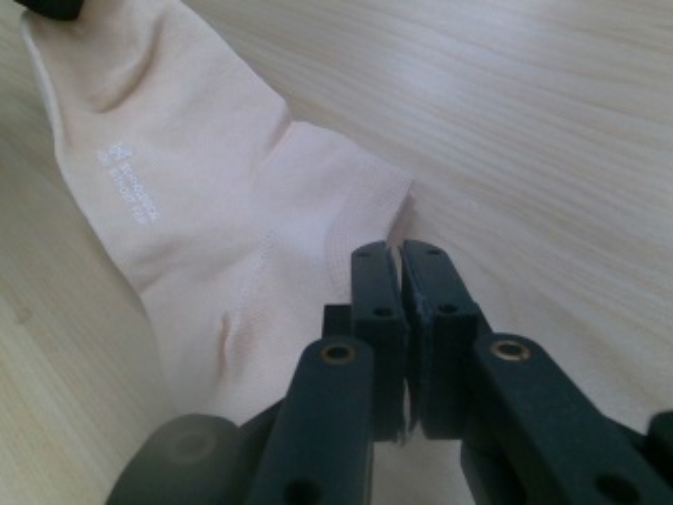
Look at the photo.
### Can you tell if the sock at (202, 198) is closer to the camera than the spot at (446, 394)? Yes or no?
No

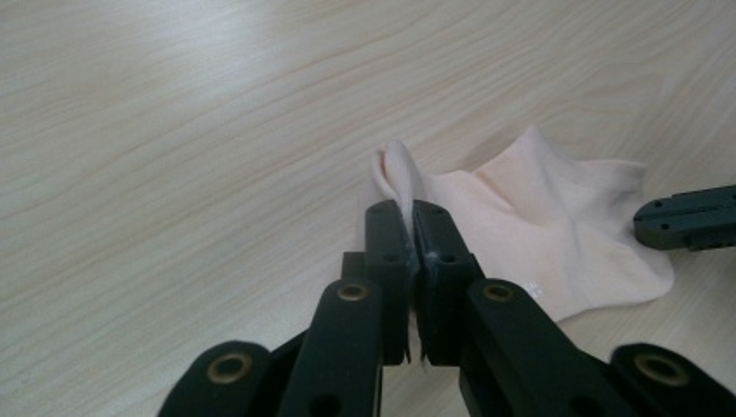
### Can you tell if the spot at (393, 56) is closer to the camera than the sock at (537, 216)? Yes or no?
No

